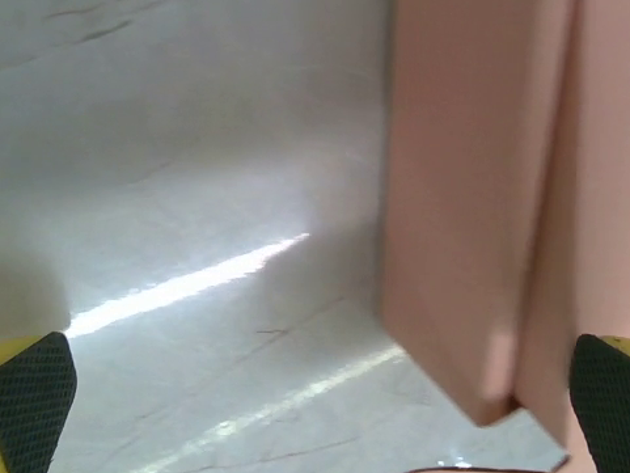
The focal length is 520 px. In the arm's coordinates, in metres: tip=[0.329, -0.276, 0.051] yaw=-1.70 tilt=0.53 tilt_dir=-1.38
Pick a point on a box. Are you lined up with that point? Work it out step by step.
Box: pixel (565, 188)
Where the gripper would land: (254, 287)
Offset right in the picture ≈ 0.041 m
Offset up in the picture ≈ 0.031 m
Picture right, in the arm's axes = (cos(yaw), sin(yaw)) = (cos(-1.70), sin(-1.70)) = (-0.129, -0.992)
Picture up, in the arm's axes = (-sin(yaw), cos(yaw)) = (0.992, -0.129)
Move = offset right * picture right + offset up * picture up = 0.041 * (-0.129, -0.992) + 0.031 * (0.992, -0.129) = (0.025, -0.045) m
Goal = tip + move = (0.329, -0.276) + (0.025, -0.045) = (0.354, -0.321) m
Distance to move = sqrt(0.025^2 + (-0.045)^2) = 0.051 m
Lined up (within 0.02 m)? 0.051 >= 0.02, so no
